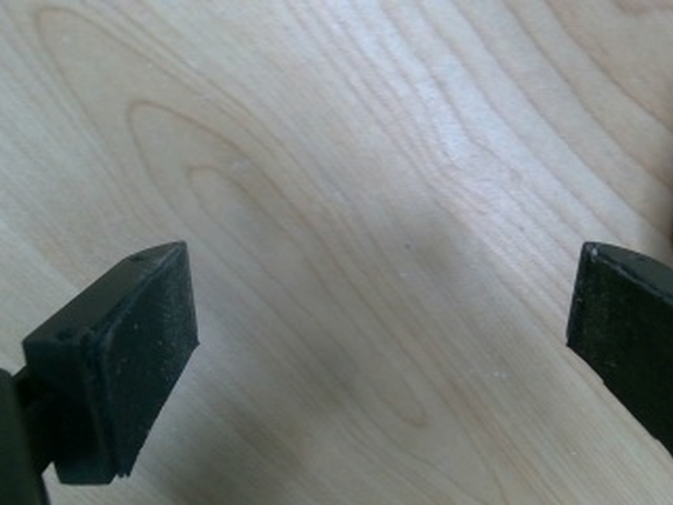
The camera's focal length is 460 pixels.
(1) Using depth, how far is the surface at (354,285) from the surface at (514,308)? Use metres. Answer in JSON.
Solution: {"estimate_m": 0.050}
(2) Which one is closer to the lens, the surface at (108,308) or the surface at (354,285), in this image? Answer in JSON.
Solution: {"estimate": "surface at (108,308)"}
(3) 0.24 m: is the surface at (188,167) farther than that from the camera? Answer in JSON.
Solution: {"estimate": false}
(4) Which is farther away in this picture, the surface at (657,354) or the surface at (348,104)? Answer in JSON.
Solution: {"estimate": "surface at (348,104)"}
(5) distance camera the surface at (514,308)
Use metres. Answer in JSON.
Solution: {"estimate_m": 0.138}
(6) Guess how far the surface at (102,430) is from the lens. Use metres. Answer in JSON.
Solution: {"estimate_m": 0.066}
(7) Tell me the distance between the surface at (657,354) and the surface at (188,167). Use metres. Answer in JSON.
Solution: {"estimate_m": 0.112}
